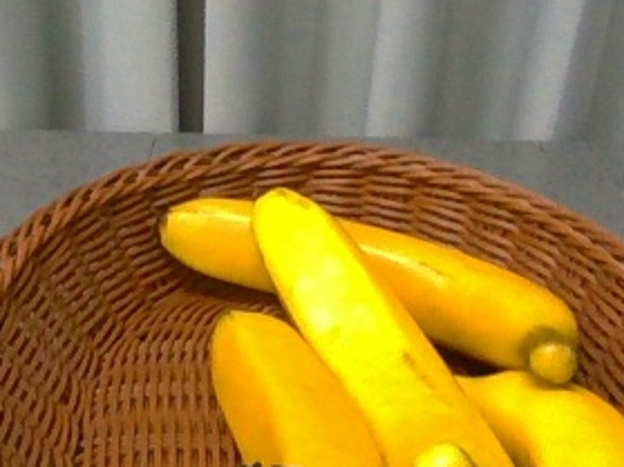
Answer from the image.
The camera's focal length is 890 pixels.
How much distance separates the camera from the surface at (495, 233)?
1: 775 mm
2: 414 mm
2

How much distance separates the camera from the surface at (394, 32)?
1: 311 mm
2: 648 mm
2

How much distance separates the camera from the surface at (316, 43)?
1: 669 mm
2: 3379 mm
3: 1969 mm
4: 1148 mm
1

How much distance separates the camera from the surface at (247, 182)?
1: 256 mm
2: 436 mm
2

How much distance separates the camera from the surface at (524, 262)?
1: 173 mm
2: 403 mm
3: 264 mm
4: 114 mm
2

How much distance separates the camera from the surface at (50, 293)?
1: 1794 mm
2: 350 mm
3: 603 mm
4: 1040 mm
2

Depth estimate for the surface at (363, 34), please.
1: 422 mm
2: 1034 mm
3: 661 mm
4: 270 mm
3

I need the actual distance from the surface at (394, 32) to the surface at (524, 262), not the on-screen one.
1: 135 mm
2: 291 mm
2

